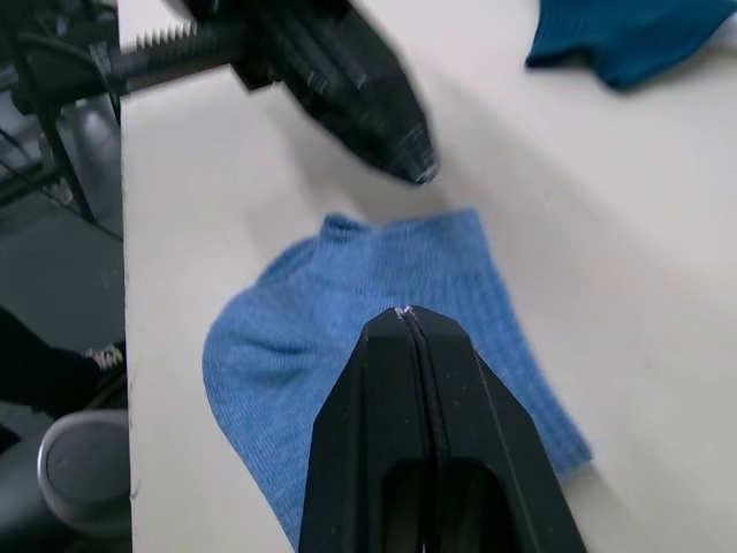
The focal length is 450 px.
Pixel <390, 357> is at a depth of 7 centimeters.
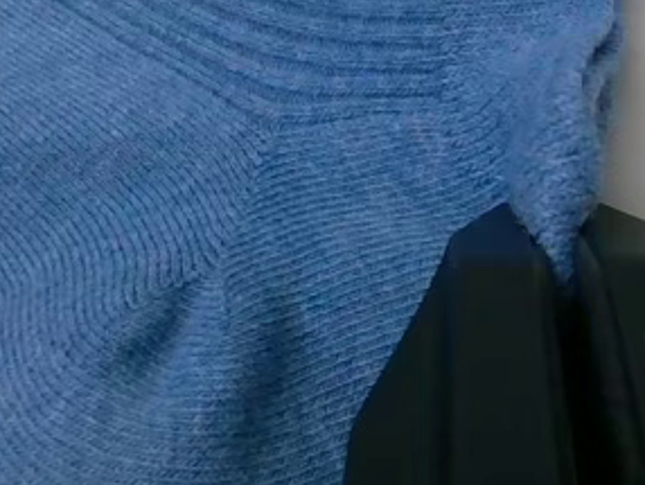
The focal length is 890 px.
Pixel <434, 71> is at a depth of 11 centimeters.
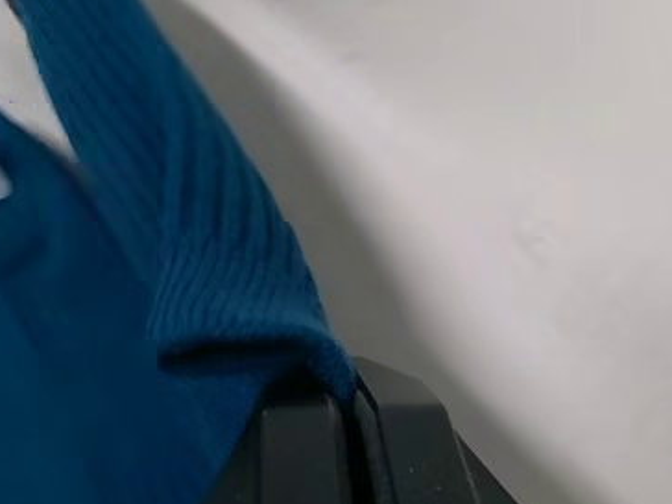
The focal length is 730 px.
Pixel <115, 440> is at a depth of 15 centimeters.
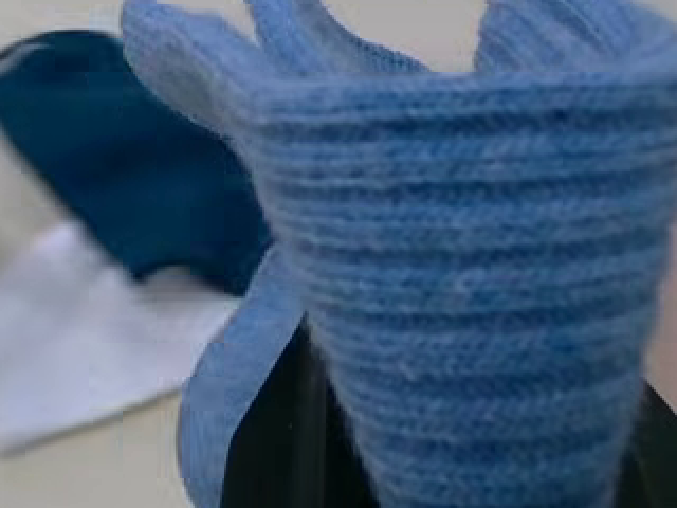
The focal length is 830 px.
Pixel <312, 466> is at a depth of 7 centimeters.
